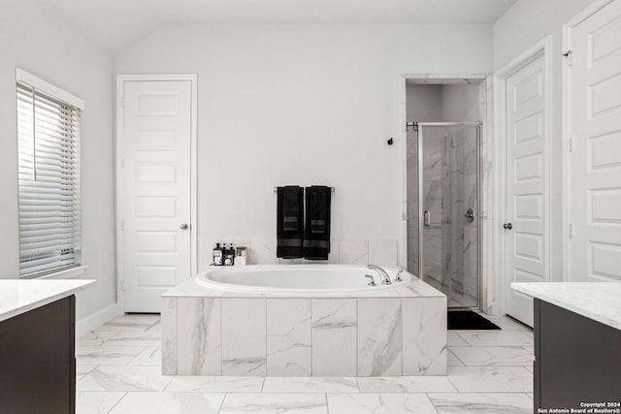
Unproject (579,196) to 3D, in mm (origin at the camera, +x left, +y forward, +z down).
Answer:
(-1653, 2371, -66)

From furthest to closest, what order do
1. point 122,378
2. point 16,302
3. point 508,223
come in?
point 508,223, point 122,378, point 16,302

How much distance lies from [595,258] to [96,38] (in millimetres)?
3866

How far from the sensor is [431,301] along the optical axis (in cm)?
223

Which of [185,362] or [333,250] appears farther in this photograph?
[333,250]

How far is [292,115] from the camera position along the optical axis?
3.40m

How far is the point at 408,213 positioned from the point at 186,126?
214cm

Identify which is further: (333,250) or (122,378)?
(333,250)

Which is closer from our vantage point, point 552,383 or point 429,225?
point 552,383

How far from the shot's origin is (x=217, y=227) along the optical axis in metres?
3.42

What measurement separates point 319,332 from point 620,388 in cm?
152

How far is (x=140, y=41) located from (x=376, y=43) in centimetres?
208

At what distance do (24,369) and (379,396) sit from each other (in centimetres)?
154

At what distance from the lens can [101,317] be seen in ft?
10.4

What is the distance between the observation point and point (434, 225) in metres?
3.56

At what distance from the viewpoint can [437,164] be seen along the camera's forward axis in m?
3.54

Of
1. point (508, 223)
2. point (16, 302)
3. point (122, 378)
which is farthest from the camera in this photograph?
point (508, 223)

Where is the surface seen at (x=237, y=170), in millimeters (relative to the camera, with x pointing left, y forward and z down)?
(647, 3414, -326)

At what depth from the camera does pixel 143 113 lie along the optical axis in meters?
3.41

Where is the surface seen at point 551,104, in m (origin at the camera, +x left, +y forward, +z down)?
(-1.64, 2.63, -0.70)

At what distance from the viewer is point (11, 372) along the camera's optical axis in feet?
3.40

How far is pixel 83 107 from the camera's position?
2.98 m

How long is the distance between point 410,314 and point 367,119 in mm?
1826
